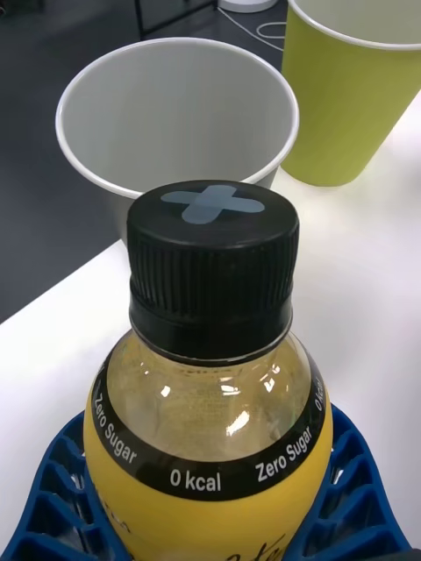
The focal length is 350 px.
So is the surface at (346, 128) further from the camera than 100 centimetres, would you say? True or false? False
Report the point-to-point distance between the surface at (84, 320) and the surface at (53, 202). 113.8 centimetres
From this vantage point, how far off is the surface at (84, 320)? 44.6 centimetres
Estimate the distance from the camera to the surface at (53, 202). 140.8 centimetres
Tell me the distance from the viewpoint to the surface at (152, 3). 199.4 centimetres
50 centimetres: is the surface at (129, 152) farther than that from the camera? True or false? False
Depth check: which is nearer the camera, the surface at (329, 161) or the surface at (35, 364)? The surface at (35, 364)
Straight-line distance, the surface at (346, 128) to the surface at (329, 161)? 6.4 centimetres
